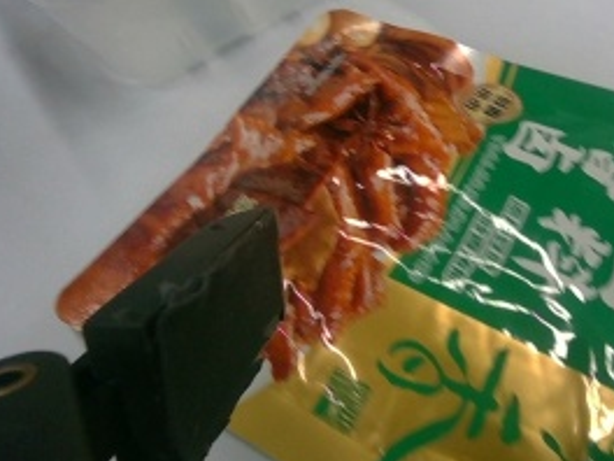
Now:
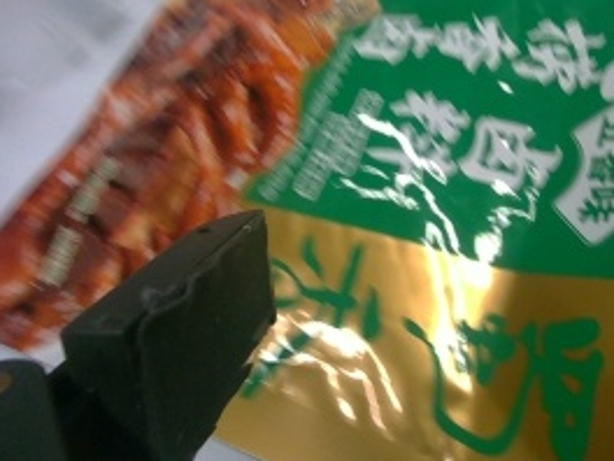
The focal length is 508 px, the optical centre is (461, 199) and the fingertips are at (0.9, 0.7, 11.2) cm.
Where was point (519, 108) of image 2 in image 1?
out of view
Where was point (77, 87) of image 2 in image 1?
[198, 100]
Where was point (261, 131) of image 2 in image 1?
[408, 210]
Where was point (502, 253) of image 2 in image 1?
out of view
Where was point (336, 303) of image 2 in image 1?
[478, 402]
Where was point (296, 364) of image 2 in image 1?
[434, 454]
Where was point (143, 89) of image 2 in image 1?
[275, 126]
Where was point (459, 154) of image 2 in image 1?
[600, 281]
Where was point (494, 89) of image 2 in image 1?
out of view
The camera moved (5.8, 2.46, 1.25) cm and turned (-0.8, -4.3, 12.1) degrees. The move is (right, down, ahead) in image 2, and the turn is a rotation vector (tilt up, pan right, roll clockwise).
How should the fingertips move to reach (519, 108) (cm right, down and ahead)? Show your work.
Match in image 1: out of view, so can't triangulate
Estimated depth ≈ 14.0 cm
Right of the camera = (x - centre x) * depth / focal length = (519 - 461) * 14.0 / 508 = 1.6 cm
Down from the camera = (y - centre y) * depth / focal length = (108 - 199) * 14.0 / 508 = -2.5 cm
From the fingertips = (right, down, depth) - fingertips = (1.6, -2.5, 14.0) - (0.9, 0.7, 11.2) = (0.7, -3.2, 2.8) cm
If I closed now, would that point be between the fingertips? no
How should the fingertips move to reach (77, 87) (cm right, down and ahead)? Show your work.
Match in image 1: (198, 100)
Lens distortion: small
Without the rotation = (198, 100) rotated by (0.8, 4.3, -12.1) degrees = (229, 148)
Parallax in x = 229 - 77 = 152 px
Pixels from centre = 229 - 461 = -232 px
Depth = (focal length * move right - pixels from centre * move ahead) / parallax = (508 * 5.8 - (-232) * 1.25) / 152 = (2946.4 - (-290)) / 152 = 3236.4 / 152 = 21.3 cm
Right of the camera ≈ -16.3 cm
Down from the camera ≈ -4.8 cm
From the fingertips = (right, down, depth) - fingertips = (-16.3, -4.8, 21.3) - (0.9, 0.7, 11.2) = (-17.2, -5.5, 10.1) cm
If I closed now, would that point be between the fingertips? no
